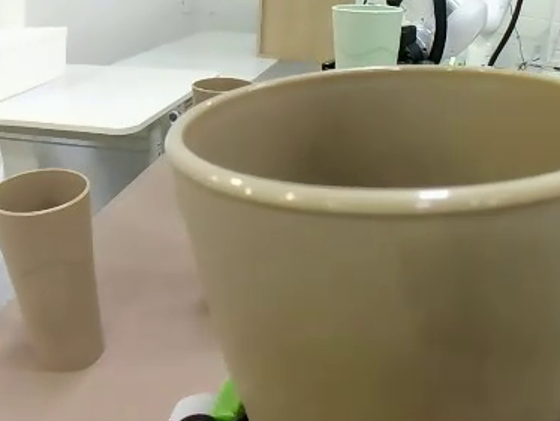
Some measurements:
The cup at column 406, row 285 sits 2.4 inches from the camera.
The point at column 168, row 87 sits 55.9 inches from the camera.
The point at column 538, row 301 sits 2.5 inches from the camera.
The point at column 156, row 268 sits 24.0 inches from the camera.
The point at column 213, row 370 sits 18.3 inches from the camera.
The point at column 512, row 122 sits 4.0 inches from the camera.
